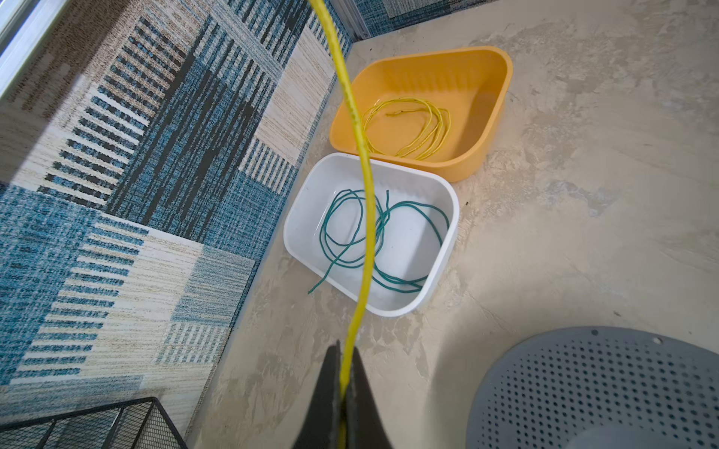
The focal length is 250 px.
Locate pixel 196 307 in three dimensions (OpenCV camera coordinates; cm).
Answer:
(-27.0, 15.3, 45.8)

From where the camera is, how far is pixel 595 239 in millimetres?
249

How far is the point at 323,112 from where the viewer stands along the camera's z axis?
573mm

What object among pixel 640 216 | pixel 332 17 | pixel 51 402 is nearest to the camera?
pixel 640 216

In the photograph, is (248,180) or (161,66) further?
(248,180)

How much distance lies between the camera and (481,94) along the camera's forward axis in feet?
1.19

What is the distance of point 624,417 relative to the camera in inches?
6.34

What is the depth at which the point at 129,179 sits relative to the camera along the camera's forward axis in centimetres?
36.0

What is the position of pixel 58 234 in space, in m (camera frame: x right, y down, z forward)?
(-0.359, 0.021, 0.316)

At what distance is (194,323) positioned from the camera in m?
0.46

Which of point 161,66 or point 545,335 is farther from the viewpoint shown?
point 161,66

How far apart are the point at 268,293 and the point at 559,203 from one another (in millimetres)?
446

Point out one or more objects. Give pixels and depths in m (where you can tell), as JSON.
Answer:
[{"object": "yellow cable", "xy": [352, 112]}, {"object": "white tub", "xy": [448, 249], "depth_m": 0.271}]

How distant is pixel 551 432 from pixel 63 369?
552 millimetres

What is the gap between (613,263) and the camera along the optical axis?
9.30 inches

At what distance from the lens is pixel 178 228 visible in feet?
1.37

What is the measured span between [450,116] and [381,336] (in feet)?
1.03

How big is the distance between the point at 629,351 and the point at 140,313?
1.848ft
